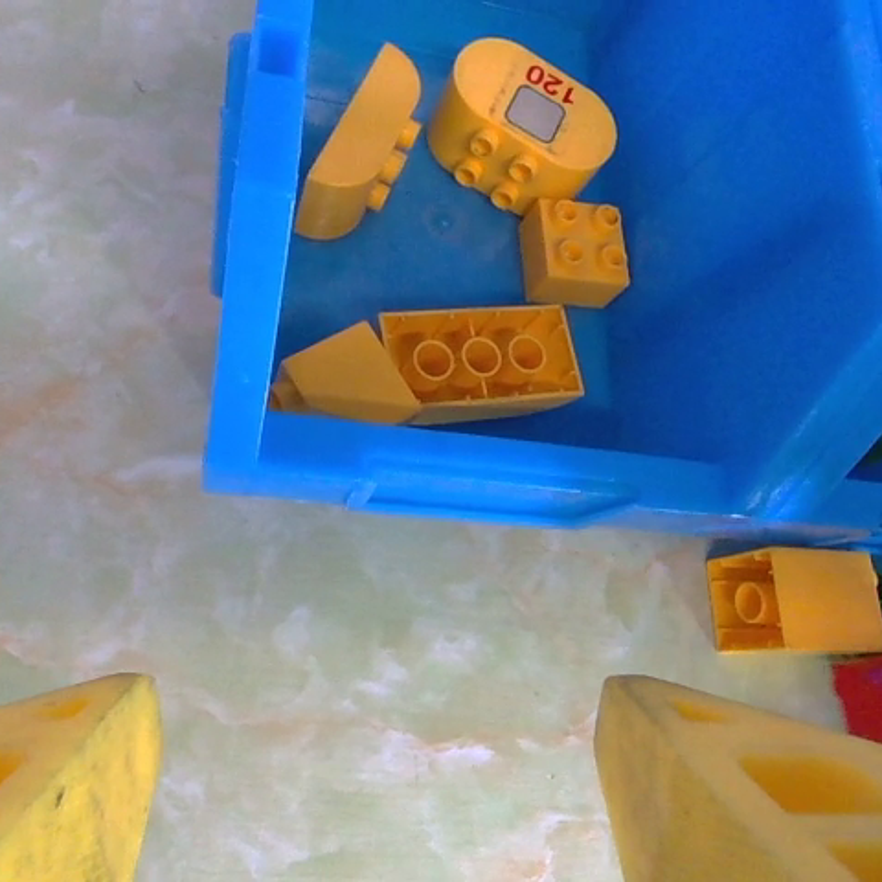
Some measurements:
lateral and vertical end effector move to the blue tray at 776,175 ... right by 106 mm, up by 41 mm
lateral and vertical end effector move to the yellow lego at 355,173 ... left by 9 mm, up by 36 mm
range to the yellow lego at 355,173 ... 225 mm
